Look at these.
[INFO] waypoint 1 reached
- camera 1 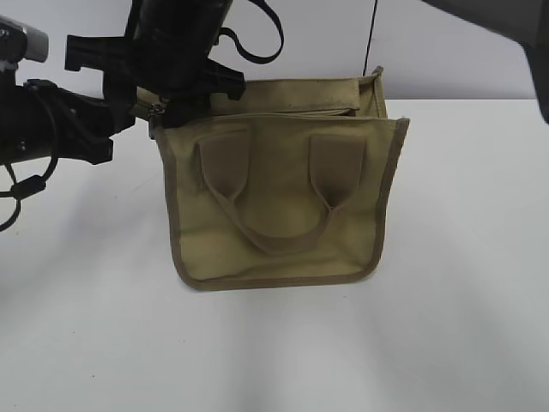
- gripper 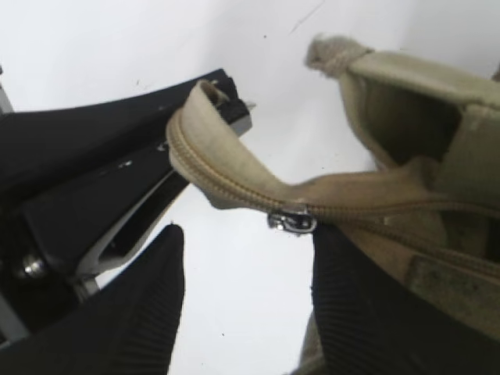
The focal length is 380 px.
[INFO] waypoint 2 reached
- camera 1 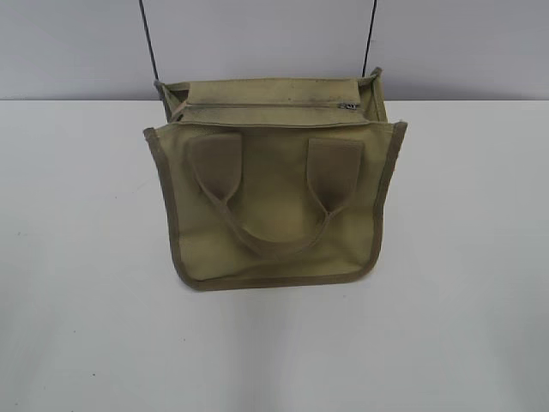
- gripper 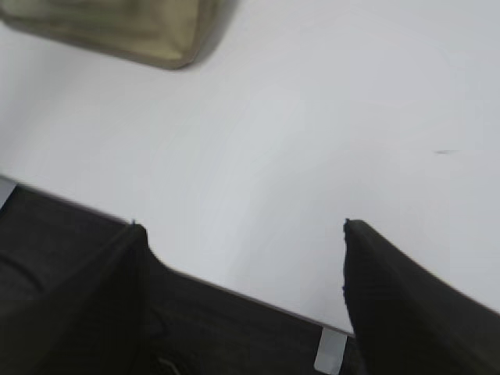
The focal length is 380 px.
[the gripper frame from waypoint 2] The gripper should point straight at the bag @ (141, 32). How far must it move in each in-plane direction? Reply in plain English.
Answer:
Move 9.6 centimetres left and 4.3 centimetres up to align with the bag @ (141, 32).
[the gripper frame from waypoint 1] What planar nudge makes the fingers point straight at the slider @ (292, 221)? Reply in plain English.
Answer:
The offset is 1.2 centimetres right and 1.7 centimetres up.
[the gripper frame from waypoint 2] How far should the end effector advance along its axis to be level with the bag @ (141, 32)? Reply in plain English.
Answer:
29.6 centimetres in the pointing direction.
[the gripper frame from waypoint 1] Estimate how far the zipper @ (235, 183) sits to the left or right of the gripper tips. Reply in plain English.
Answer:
Roughly 0.3 centimetres left for the zipper @ (235, 183).
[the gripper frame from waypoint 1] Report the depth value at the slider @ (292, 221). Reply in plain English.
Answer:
The slider @ (292, 221) sits about 10.6 centimetres away.
